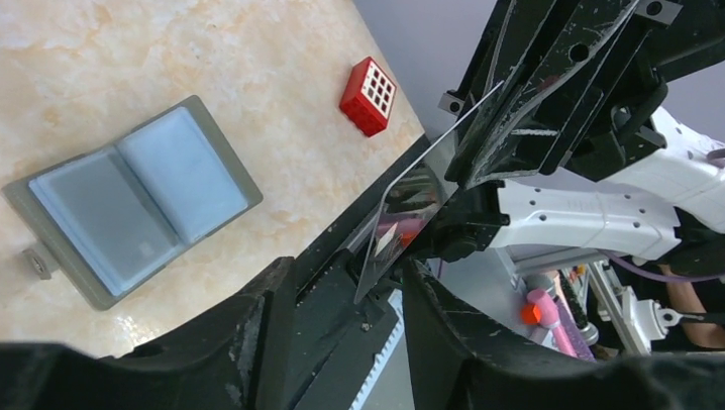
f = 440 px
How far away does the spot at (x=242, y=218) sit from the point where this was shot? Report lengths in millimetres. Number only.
410

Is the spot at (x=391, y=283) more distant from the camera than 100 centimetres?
nope

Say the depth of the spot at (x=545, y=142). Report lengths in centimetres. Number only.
23.2

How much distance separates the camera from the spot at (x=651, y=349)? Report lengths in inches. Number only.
52.0

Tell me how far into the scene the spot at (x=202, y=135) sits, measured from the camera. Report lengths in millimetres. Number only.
350

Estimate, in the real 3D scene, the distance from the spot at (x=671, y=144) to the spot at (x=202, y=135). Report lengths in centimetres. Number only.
38.0

